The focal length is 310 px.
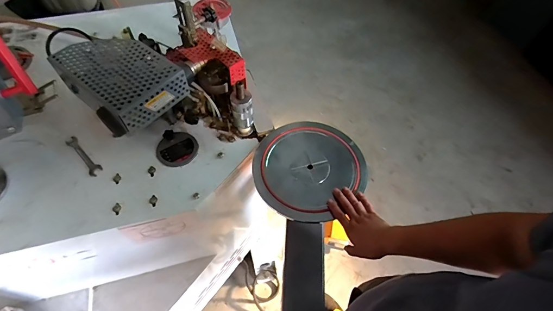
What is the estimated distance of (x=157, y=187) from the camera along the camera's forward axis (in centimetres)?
78.0

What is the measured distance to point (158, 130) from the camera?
0.86 metres

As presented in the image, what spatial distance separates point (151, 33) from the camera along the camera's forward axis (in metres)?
1.14

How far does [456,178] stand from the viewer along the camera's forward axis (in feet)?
6.37

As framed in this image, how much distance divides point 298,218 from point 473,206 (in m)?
1.55

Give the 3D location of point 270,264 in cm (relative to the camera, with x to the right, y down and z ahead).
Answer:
(-2.9, 51.2, 146.7)

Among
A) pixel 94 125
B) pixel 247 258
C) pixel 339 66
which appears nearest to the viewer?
pixel 94 125

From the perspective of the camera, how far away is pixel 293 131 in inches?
33.03

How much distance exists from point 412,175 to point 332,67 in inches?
43.25

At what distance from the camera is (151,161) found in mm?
810

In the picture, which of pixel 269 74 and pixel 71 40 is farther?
pixel 269 74

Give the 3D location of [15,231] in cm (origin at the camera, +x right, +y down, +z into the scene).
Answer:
(-58.4, 16.9, 69.7)

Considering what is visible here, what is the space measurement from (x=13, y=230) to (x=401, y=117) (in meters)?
2.12

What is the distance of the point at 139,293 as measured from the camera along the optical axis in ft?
3.27

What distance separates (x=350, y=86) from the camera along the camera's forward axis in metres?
2.32

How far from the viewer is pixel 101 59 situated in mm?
694

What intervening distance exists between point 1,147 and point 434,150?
2.19 m

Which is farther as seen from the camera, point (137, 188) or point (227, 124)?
point (227, 124)

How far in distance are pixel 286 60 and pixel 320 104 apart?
0.39 m

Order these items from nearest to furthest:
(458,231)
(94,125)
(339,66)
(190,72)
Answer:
(458,231)
(190,72)
(94,125)
(339,66)

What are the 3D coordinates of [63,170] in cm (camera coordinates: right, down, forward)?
(-53.7, 3.9, 78.6)

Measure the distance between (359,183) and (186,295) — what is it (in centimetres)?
109.4

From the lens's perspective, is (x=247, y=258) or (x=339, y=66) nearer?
(x=247, y=258)
